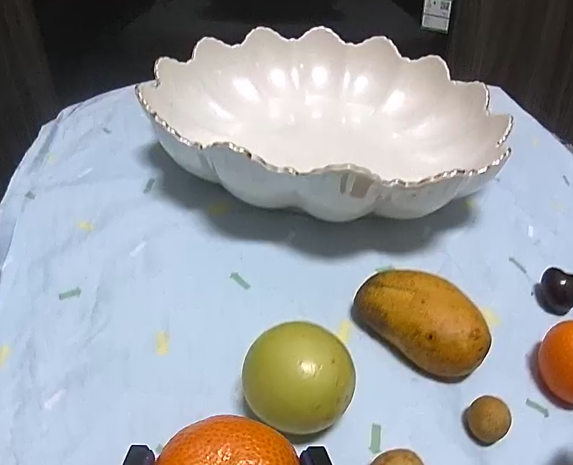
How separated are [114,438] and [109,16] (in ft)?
1.852

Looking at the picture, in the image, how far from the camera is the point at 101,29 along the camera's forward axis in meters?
0.545

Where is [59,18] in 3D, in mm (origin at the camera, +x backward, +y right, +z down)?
(-520, -296, -325)

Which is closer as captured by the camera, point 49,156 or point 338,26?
point 49,156

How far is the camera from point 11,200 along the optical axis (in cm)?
29.6

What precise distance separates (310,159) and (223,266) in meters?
0.131

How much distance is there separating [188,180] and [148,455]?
251mm

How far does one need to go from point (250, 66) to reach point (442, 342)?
12.65 inches

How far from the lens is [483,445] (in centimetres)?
18.1

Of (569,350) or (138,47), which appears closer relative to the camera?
(569,350)

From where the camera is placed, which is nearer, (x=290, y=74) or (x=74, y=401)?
(x=74, y=401)

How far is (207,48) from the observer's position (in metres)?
0.393

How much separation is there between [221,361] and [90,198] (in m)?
0.175

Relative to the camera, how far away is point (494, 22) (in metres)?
0.570

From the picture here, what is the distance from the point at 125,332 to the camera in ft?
0.723

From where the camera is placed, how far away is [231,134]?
0.375 m

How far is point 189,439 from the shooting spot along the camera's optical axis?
0.330 ft

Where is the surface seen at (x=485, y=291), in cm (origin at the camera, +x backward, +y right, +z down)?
(-26.0, 12.6, 3.0)

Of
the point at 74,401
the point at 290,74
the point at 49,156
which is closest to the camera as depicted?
the point at 74,401

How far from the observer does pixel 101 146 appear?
0.367 meters

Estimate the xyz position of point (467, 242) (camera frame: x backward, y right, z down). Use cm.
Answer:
(-29.5, 12.7, 0.1)

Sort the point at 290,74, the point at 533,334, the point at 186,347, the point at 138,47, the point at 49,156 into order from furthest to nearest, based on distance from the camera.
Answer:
the point at 138,47 > the point at 290,74 > the point at 49,156 > the point at 533,334 > the point at 186,347

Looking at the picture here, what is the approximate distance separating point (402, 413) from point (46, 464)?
0.563ft
